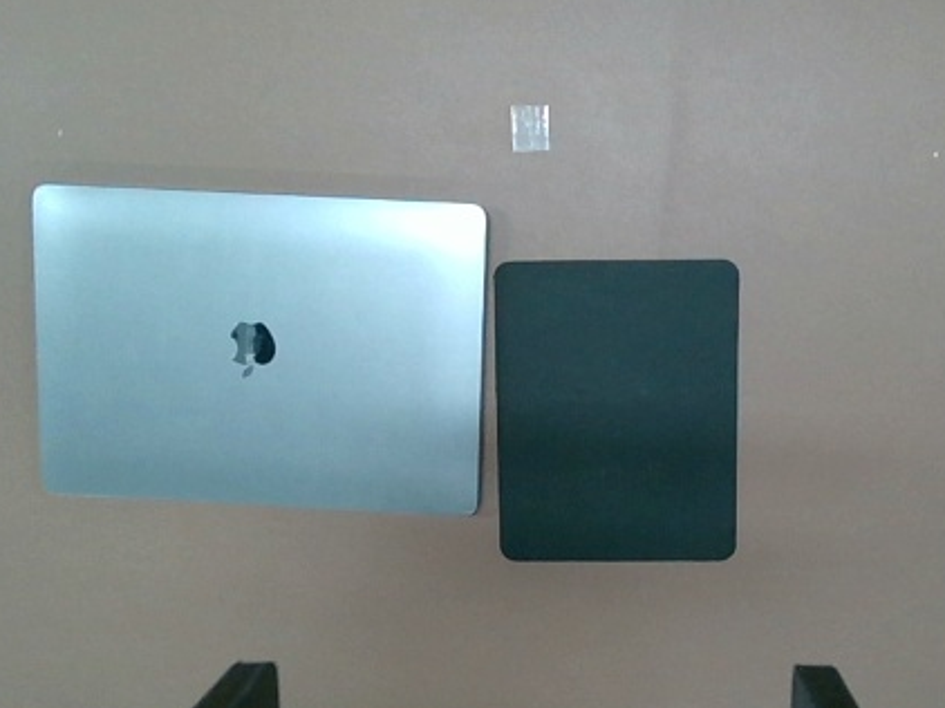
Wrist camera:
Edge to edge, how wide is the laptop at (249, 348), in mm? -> 208 millimetres
